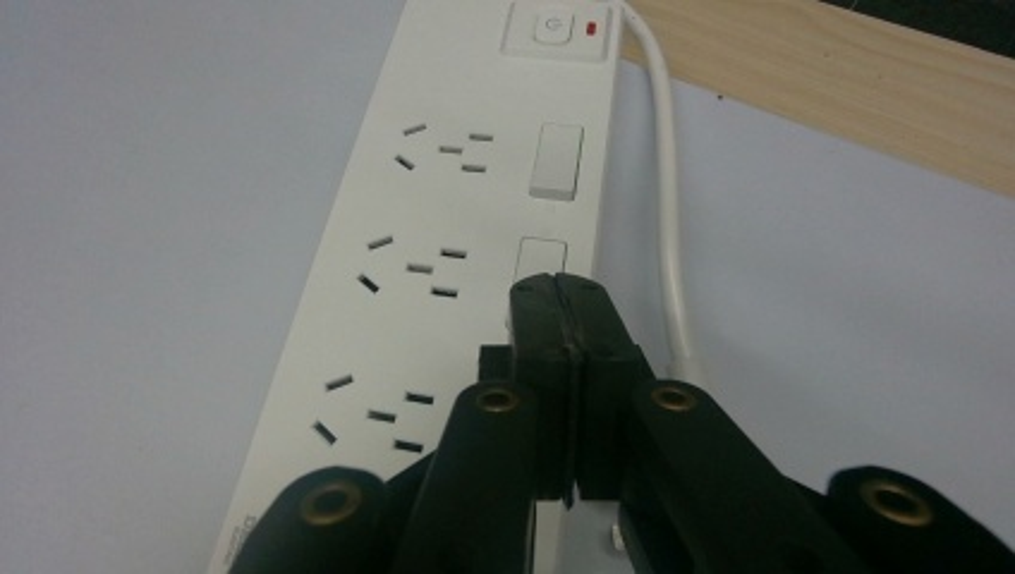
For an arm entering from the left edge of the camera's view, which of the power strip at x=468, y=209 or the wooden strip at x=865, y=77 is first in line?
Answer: the power strip
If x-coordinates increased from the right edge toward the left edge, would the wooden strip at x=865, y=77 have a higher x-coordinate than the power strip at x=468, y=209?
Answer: no
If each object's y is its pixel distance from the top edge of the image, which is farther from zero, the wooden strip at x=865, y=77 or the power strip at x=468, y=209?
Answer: the power strip
